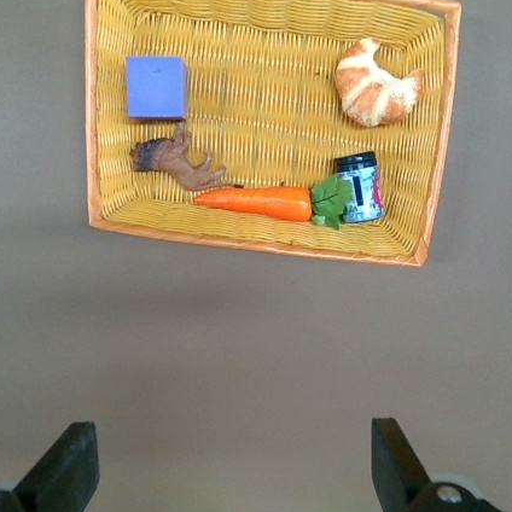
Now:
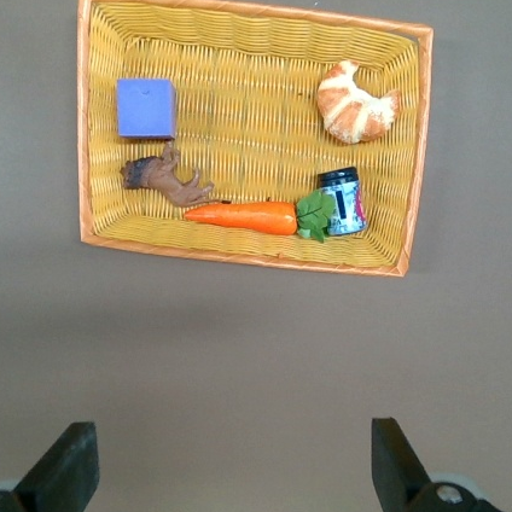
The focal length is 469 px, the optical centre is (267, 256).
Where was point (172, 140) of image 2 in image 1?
[183, 121]
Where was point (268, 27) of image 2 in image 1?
[285, 1]
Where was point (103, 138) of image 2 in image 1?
[112, 118]
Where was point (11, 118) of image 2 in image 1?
[17, 97]
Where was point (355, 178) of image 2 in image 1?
[373, 163]
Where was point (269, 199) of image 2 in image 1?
[283, 184]
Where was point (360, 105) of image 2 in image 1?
[381, 86]
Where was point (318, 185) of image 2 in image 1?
[334, 170]
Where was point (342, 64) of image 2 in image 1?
[362, 42]
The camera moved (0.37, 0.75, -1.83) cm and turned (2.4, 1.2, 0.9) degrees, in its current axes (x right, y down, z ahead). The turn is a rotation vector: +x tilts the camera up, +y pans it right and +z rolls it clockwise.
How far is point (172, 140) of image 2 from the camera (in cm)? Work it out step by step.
In image 1: (183, 121)
Lens distortion: small
Without the rotation = (183, 121) rotated by (-2.4, -1.2, -0.9) degrees = (172, 143)
Disparity in y = 143 − 140 = 3 px, too small to triangulate
Depth by eye ≈ 58.8 cm
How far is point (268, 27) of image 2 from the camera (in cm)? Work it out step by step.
In image 1: (285, 1)
Lens distortion: small
Without the rotation = (285, 1) rotated by (-2.4, -1.2, -0.9) degrees = (271, 26)
Disparity in x = 271 − 268 = 3 px, too small to triangulate
Depth by eye ≈ 52.4 cm
